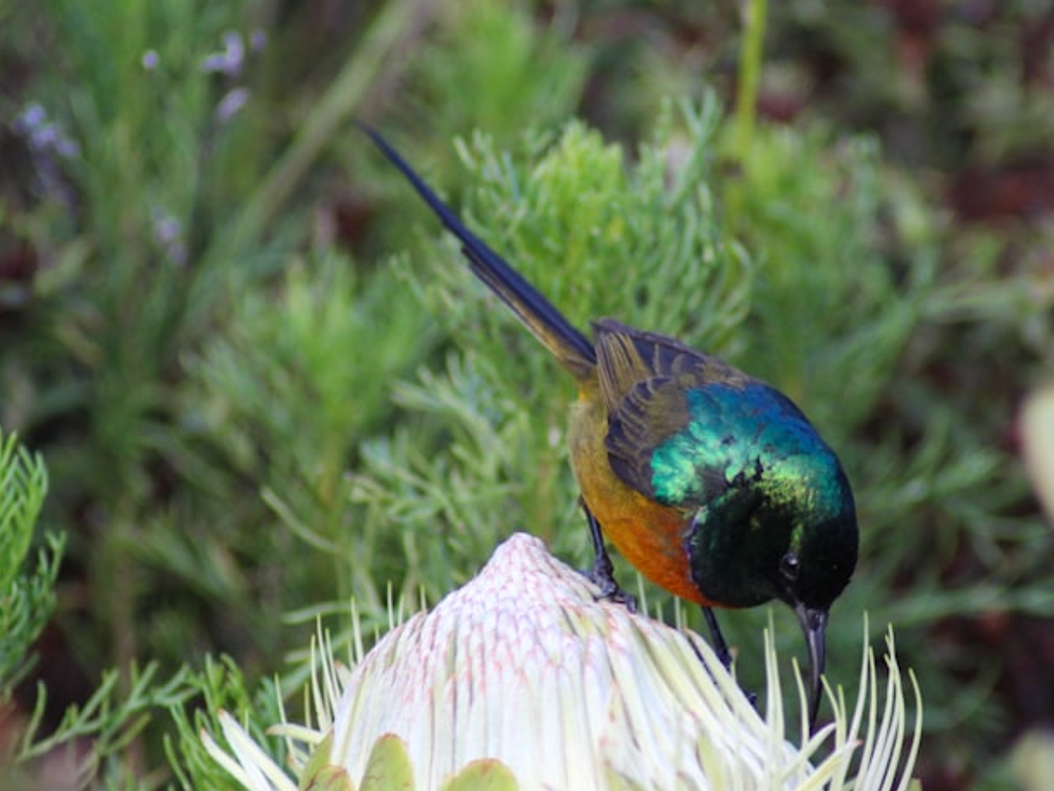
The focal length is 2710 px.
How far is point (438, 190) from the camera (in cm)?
54.4
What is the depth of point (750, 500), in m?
0.49
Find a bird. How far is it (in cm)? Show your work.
Pixel: (684, 462)
Edges: (369, 131), (829, 612)
Size in pixels = sqrt((829 - 369)^2 + (612 - 131)^2) = 666 px
True size ≈ 12.0 cm
Distance = focal length * true size / size in pixels = 2710 * 12.0 / 666 = 48.8 cm
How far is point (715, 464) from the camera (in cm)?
50.1
